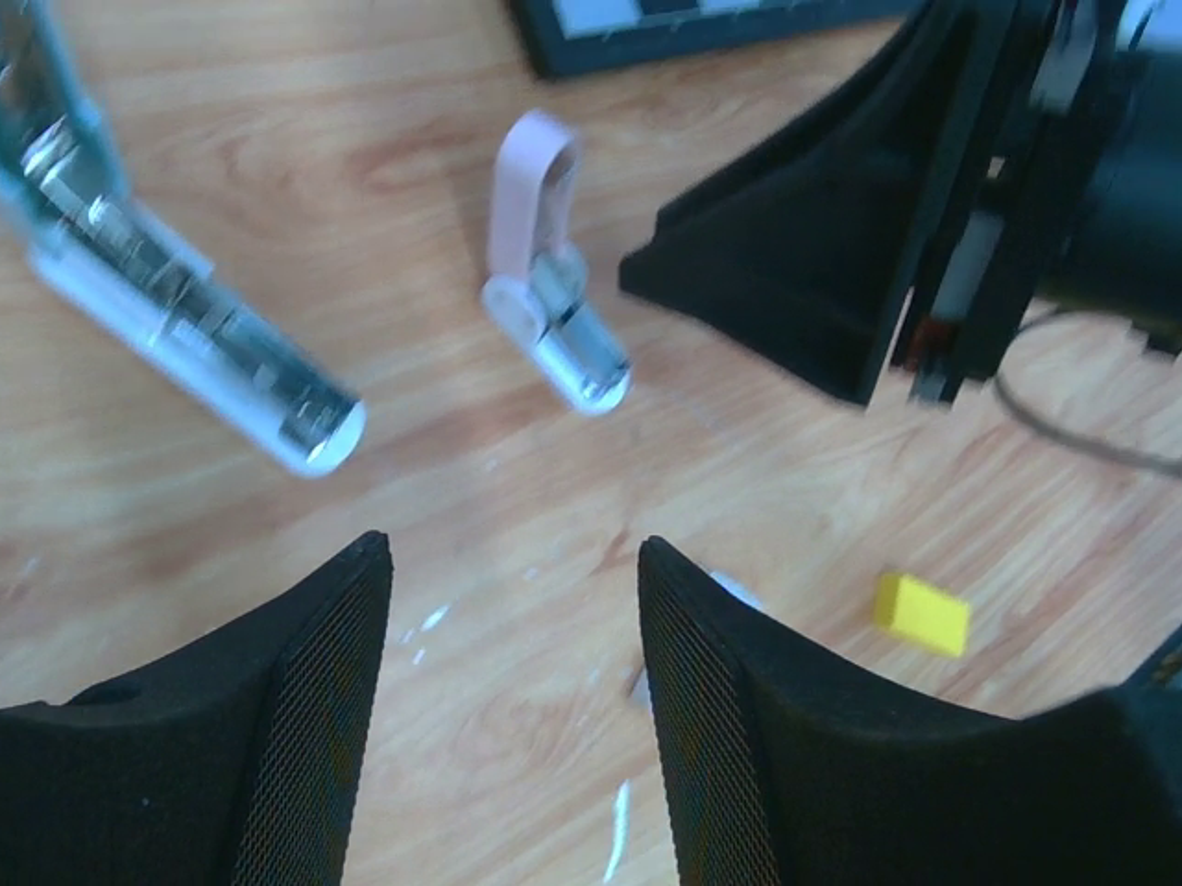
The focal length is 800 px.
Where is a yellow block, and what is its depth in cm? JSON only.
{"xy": [922, 613], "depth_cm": 35.6}
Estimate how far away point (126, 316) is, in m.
0.212
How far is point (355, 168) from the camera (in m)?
0.267
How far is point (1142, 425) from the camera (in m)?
0.484
